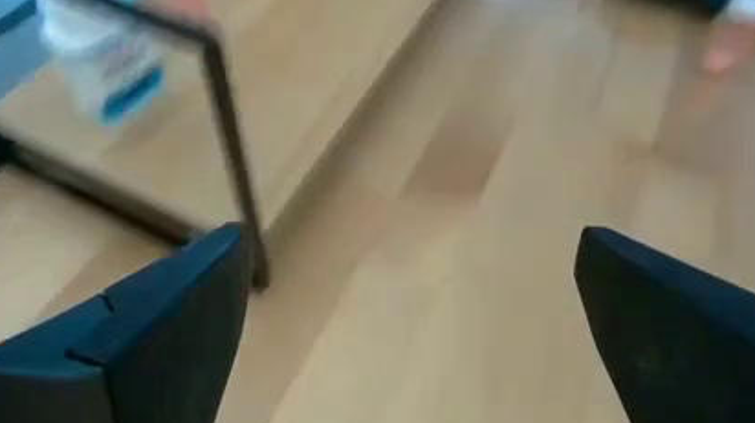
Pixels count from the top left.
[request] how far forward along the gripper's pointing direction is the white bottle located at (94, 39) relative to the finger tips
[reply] 0.214 meters
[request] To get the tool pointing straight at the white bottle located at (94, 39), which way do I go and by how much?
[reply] left: 0.152 meters and up: 0.006 meters
